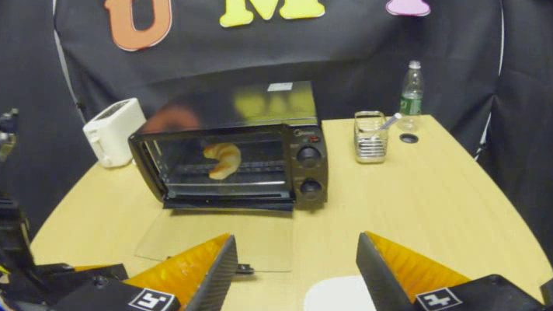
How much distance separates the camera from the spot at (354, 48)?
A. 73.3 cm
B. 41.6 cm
A

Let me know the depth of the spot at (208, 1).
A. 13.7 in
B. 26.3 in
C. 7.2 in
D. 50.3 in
B

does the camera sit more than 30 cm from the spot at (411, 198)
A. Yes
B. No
A

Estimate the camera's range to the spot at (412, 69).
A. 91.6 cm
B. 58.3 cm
B

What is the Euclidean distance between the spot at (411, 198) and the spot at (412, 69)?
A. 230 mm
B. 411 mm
B

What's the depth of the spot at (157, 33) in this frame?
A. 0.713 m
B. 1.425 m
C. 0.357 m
A

